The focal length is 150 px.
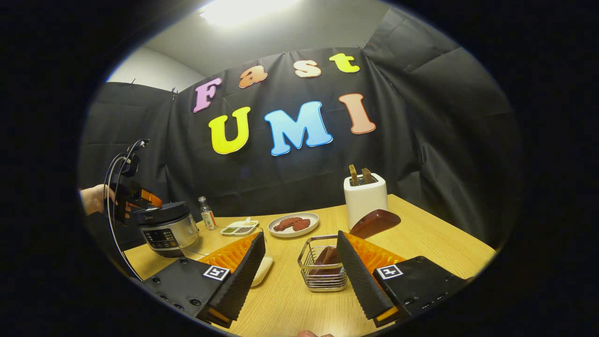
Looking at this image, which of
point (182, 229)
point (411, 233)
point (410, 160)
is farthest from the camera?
point (410, 160)

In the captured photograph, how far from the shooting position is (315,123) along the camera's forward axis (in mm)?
795

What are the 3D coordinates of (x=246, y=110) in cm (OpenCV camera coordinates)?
(-34.6, -44.5, 83.0)

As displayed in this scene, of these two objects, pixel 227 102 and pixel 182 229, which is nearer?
pixel 182 229

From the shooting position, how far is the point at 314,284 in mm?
194

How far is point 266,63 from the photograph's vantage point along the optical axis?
33.11 inches

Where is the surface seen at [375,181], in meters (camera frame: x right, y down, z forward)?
(0.231, 0.033, 0.425)

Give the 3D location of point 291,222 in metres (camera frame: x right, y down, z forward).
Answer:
(-0.039, 0.233, 0.580)

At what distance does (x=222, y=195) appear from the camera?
33.73 inches

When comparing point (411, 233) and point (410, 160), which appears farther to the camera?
point (410, 160)

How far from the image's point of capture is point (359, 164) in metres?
0.777

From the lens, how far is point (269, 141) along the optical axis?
2.693 ft

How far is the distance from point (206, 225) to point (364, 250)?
2.555ft

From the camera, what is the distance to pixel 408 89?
23.27 inches

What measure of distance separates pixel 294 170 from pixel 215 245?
0.574 metres

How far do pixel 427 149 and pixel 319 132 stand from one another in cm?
63.9

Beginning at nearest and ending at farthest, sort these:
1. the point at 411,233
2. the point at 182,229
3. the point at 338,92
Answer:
the point at 411,233, the point at 182,229, the point at 338,92

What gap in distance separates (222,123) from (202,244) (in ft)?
2.653

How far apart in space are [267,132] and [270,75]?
20.08 inches

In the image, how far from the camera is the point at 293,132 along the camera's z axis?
2.640ft

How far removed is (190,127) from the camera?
864 mm

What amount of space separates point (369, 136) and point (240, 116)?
0.797 metres
